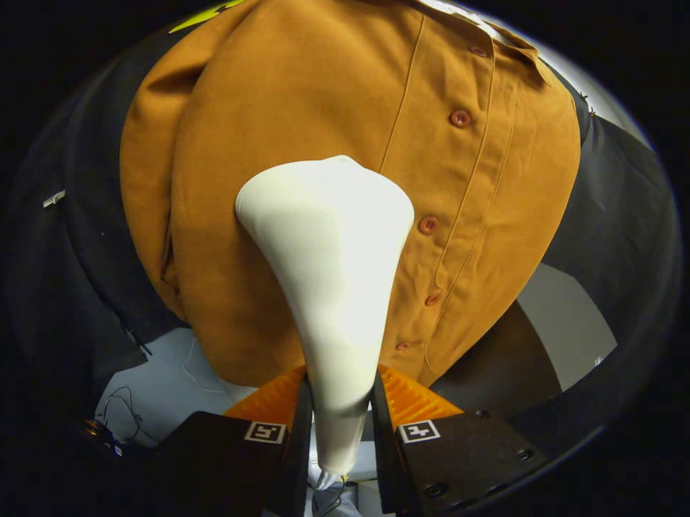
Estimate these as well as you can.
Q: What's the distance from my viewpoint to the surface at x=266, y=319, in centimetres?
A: About 17.2 centimetres from the camera.
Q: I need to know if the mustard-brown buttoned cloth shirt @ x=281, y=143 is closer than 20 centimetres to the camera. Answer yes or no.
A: yes
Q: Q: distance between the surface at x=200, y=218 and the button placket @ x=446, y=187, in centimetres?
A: roughly 15.9 centimetres
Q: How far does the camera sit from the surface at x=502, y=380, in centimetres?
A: Close to 20.4 centimetres.
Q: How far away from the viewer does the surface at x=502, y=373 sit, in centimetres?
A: Close to 21.0 centimetres.
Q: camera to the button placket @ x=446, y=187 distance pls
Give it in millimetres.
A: Depth: 142 millimetres.
